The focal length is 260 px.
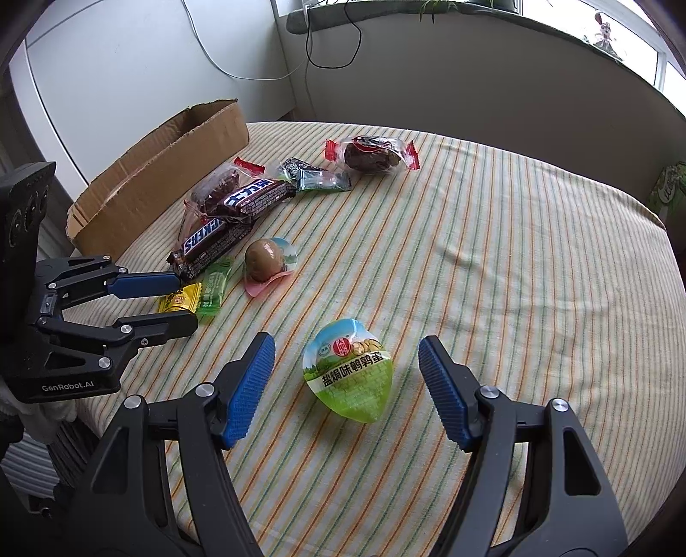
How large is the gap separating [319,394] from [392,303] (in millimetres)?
67

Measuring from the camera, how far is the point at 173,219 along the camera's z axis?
0.763 feet

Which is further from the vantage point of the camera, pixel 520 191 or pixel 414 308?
pixel 520 191

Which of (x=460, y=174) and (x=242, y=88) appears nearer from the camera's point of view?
(x=460, y=174)

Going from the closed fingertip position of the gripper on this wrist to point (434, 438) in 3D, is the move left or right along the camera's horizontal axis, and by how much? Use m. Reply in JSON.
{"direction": "right", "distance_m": 0.042}

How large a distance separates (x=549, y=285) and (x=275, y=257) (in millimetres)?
185

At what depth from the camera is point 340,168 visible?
0.234 metres

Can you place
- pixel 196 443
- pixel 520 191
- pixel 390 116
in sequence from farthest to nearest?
1. pixel 390 116
2. pixel 520 191
3. pixel 196 443

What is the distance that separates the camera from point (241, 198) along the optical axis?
171mm

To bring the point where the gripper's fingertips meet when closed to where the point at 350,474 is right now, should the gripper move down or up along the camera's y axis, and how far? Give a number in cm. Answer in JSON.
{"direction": "down", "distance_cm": 5.9}

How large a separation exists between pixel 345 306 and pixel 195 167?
242mm

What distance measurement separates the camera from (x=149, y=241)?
0.215 metres

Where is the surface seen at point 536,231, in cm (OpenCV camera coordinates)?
(14.9, -3.1, 16.5)

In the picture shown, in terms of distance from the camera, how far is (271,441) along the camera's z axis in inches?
4.34

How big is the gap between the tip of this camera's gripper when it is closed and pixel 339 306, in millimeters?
29

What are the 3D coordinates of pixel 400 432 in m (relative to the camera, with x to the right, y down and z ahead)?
(0.027, 0.077, 0.107)

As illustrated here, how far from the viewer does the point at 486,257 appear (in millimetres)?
159

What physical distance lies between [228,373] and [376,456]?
0.078 metres

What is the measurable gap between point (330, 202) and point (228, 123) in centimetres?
18.0

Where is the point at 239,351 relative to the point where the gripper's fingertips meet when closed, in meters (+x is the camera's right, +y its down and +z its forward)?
(-0.062, 0.010, 0.012)

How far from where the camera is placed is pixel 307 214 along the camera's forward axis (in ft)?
0.668

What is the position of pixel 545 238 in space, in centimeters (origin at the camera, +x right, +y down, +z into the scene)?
(15.4, -2.5, 16.0)

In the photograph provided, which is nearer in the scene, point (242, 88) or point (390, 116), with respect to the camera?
point (242, 88)

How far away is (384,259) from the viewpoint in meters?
0.169

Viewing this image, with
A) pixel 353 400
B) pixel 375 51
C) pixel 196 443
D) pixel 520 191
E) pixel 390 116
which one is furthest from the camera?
pixel 390 116

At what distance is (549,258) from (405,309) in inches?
4.63

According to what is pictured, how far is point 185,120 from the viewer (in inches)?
12.89
